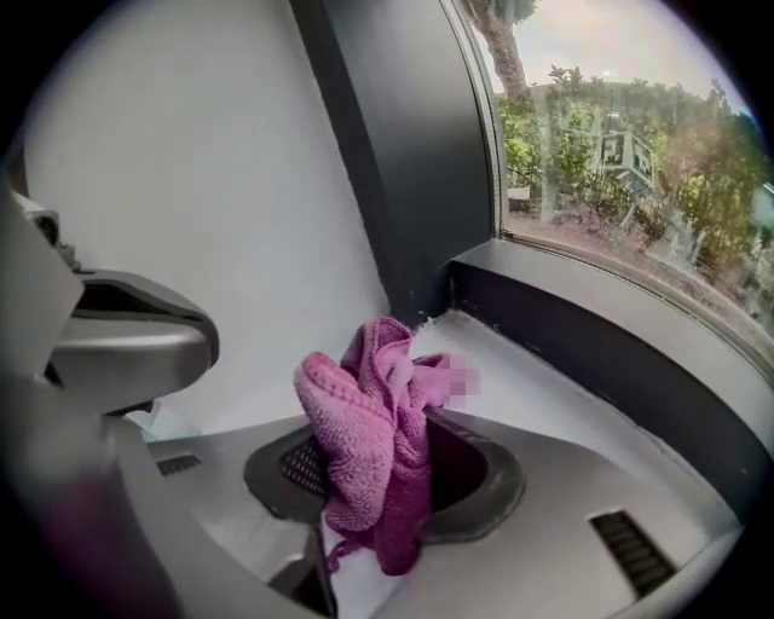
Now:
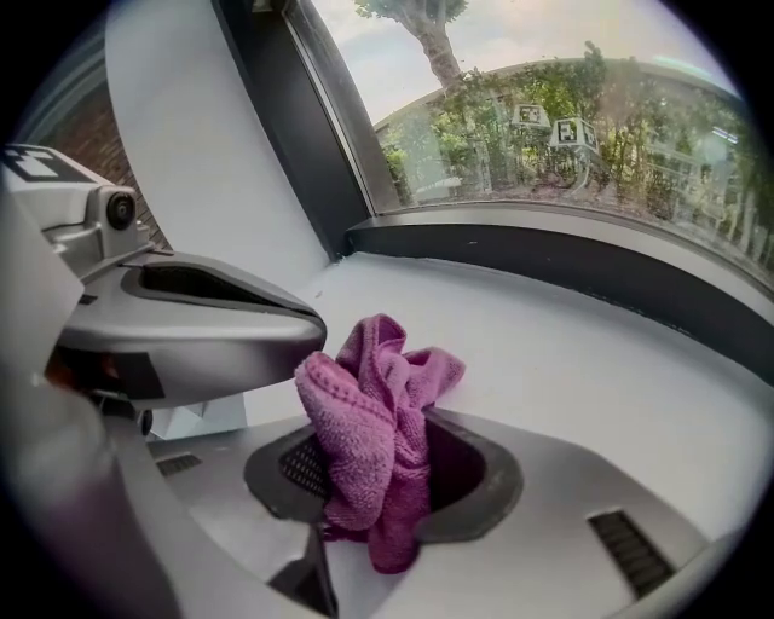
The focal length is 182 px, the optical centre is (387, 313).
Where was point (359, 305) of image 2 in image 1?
out of view
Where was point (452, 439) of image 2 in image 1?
on the gripper
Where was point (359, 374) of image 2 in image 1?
on the gripper
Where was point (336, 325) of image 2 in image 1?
out of view
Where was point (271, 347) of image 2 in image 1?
on the gripper
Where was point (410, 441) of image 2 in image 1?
on the gripper
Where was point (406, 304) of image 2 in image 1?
out of view
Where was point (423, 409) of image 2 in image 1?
on the gripper
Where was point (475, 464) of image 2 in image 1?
on the gripper
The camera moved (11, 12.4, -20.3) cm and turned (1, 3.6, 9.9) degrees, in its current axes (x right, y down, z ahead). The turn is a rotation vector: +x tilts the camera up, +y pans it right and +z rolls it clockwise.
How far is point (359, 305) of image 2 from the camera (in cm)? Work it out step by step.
In image 1: out of view, so can't triangulate
Depth by eye: about 22.8 cm
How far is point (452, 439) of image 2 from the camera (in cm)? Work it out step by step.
In image 1: it moves with the camera, so can't triangulate
Depth by eye: about 6.2 cm
